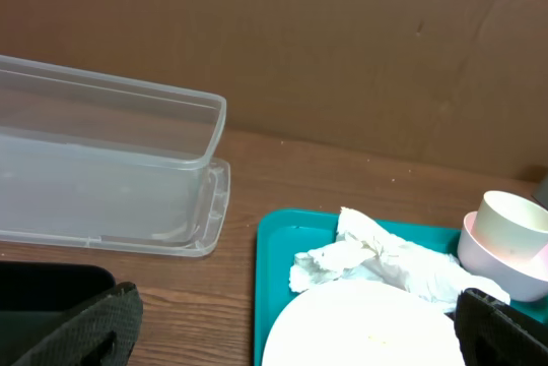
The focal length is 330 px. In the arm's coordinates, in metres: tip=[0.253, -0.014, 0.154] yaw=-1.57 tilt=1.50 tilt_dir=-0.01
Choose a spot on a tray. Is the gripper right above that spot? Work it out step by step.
Tray: pixel (295, 230)
Where the gripper would land: below the picture
Error right in the picture ≈ 0.031 m
Error up in the picture ≈ 0.244 m
Picture right, in the arm's axes = (cos(yaw), sin(yaw)) = (cos(-1.57), sin(-1.57)) = (0.001, -1.000)
Picture up, in the arm's axes = (-sin(yaw), cos(yaw)) = (1.000, 0.001)
Move = error right × picture right + error up × picture up = 0.031 × (0.001, -1.000) + 0.244 × (1.000, 0.001) = (0.244, -0.031) m
Goal = tip + move = (0.253, -0.014) + (0.244, -0.031) = (0.497, -0.045) m
Distance to move = √(0.244² + (-0.031)²) = 0.246 m
Lined up (within 0.02 m)? 0.246 ≥ 0.02, so no
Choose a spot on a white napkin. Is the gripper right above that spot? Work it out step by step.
White napkin: pixel (370, 254)
Where the gripper would land: below the picture
Error right in the picture ≈ 0.105 m
Error up in the picture ≈ 0.192 m
Picture right, in the arm's axes = (cos(yaw), sin(yaw)) = (cos(-1.57), sin(-1.57)) = (0.001, -1.000)
Picture up, in the arm's axes = (-sin(yaw), cos(yaw)) = (1.000, 0.001)
Move = error right × picture right + error up × picture up = 0.105 × (0.001, -1.000) + 0.192 × (1.000, 0.001) = (0.192, -0.105) m
Goal = tip + move = (0.253, -0.014) + (0.192, -0.105) = (0.445, -0.119) m
Distance to move = √(0.192² + (-0.105)²) = 0.219 m
Lined up (within 0.02 m)? 0.219 ≥ 0.02, so no
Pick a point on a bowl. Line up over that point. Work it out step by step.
Bowl: pixel (528, 279)
Where the gripper would land: below the picture
Error right in the picture ≈ 0.261 m
Error up in the picture ≈ 0.172 m
Picture right, in the arm's axes = (cos(yaw), sin(yaw)) = (cos(-1.57), sin(-1.57)) = (0.001, -1.000)
Picture up, in the arm's axes = (-sin(yaw), cos(yaw)) = (1.000, 0.001)
Move = error right × picture right + error up × picture up = 0.261 × (0.001, -1.000) + 0.172 × (1.000, 0.001) = (0.172, -0.261) m
Goal = tip + move = (0.253, -0.014) + (0.172, -0.261) = (0.425, -0.275) m
Distance to move = √(0.172² + (-0.261)²) = 0.313 m
Already lined up (within 0.02 m)? 0.313 ≥ 0.02, so no
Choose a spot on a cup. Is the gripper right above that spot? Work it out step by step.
Cup: pixel (517, 227)
Where the gripper would land: below the picture
Error right in the picture ≈ 0.241 m
Error up in the picture ≈ 0.200 m
Picture right, in the arm's axes = (cos(yaw), sin(yaw)) = (cos(-1.57), sin(-1.57)) = (0.001, -1.000)
Picture up, in the arm's axes = (-sin(yaw), cos(yaw)) = (1.000, 0.001)
Move = error right × picture right + error up × picture up = 0.241 × (0.001, -1.000) + 0.200 × (1.000, 0.001) = (0.200, -0.241) m
Goal = tip + move = (0.253, -0.014) + (0.200, -0.241) = (0.453, -0.255) m
Distance to move = √(0.200² + (-0.241)²) = 0.313 m
Lined up (within 0.02 m)? 0.313 ≥ 0.02, so no
